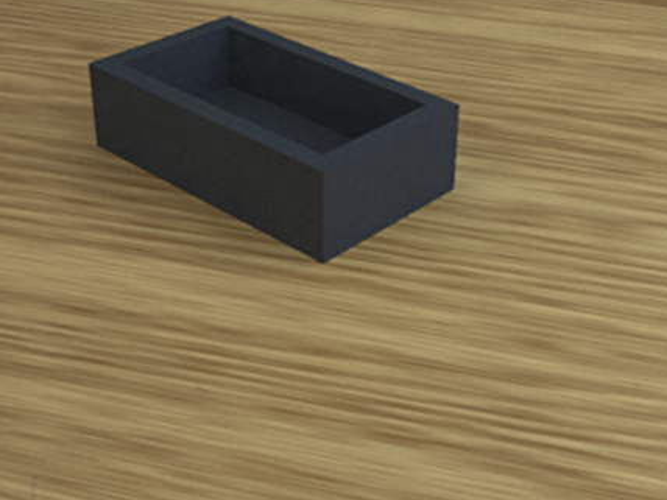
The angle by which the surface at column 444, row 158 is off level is 90 degrees.
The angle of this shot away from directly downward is 57 degrees.
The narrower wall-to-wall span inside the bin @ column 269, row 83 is 1.4 inches.
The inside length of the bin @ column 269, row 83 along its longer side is 2.8 inches.
